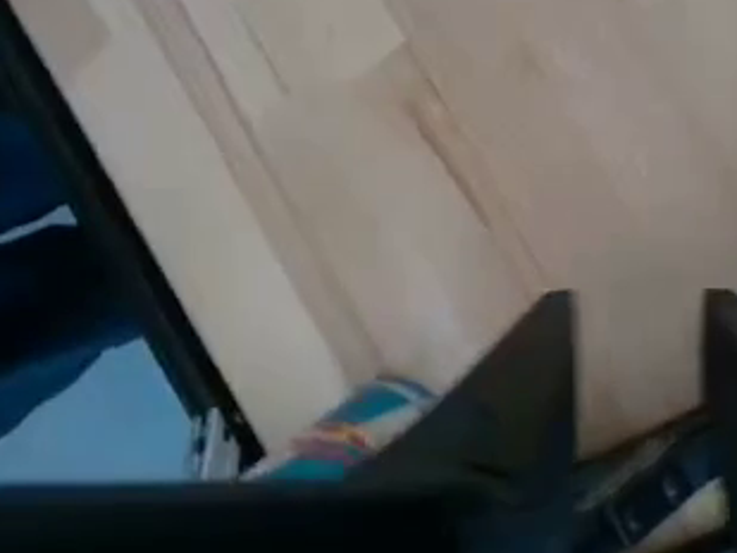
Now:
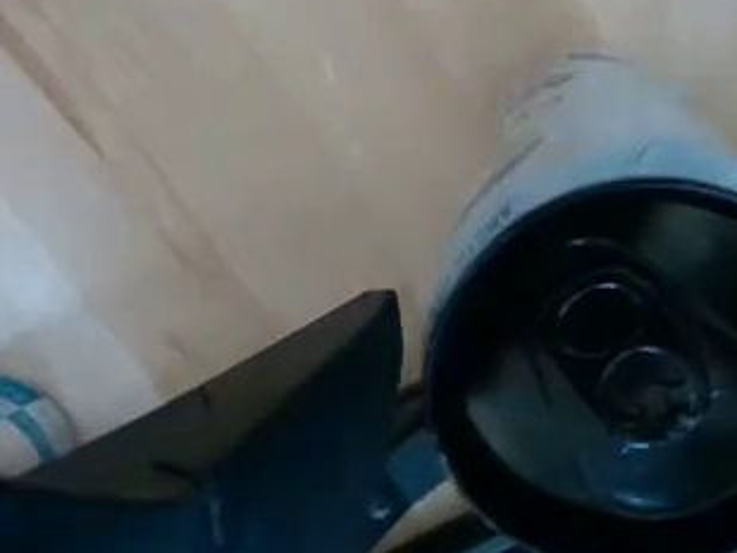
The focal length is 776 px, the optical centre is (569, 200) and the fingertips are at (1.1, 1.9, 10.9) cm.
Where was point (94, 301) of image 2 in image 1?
[472, 328]
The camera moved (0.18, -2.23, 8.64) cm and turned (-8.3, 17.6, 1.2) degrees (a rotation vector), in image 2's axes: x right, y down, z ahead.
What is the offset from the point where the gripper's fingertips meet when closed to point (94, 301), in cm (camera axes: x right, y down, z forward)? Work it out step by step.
Same point in image 1: (472, 328)
Lens distortion: small
With the camera's turn undone = (472, 328) rotated by (8.3, -17.6, -1.2) degrees = (217, 225)
Parallax in x = 217 - 94 = 123 px
Pixels from centre = 217 - 569 = -352 px
Depth = (focal length × move right - pixels from centre × move ahead) / parallax = (776 × 0.18 - (-352) × 8.64) / 123 = (139.68 - (-3041.28)) / 123 = 3180.96 / 123 = 25.9 cm
Right of the camera ≈ -16.1 cm
Down from the camera ≈ 3.4 cm
From the fingertips = (right, down, depth) - fingertips = (-16.1, 3.4, 25.9) - (1.1, 1.9, 10.9) = (-17.2, 1.5, 15.0) cm
Would closing now pinch that exact spot? no
